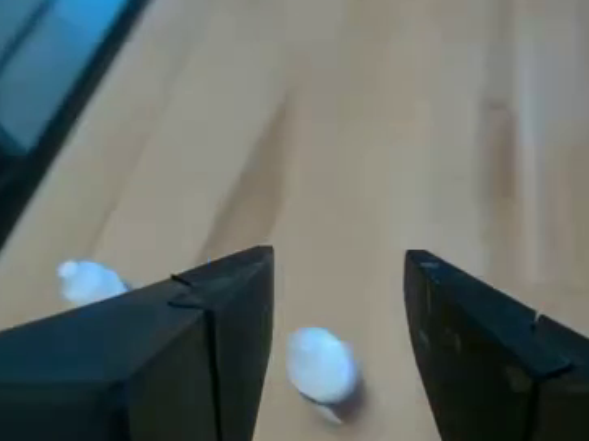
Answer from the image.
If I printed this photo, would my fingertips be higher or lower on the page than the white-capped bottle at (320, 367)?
higher
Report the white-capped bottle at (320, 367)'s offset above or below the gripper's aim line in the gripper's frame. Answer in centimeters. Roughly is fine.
4 down
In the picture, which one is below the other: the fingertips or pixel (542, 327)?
pixel (542, 327)
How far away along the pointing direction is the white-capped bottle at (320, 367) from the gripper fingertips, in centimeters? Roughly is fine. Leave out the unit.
2
